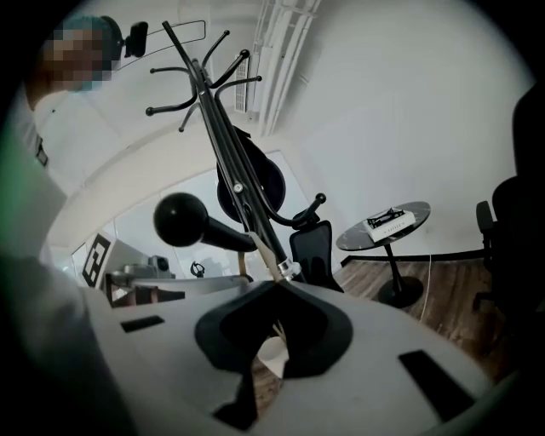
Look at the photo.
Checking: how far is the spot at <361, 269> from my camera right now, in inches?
Around 63.6 inches.

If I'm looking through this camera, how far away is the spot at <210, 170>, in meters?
The depth is 1.849 meters.

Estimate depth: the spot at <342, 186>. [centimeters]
Its depth is about 164.8 centimeters.

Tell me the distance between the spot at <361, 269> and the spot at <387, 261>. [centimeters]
Just about 39.9 centimeters.

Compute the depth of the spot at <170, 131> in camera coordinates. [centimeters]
176.3 centimeters, roughly.

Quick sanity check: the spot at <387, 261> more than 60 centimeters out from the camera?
Yes.

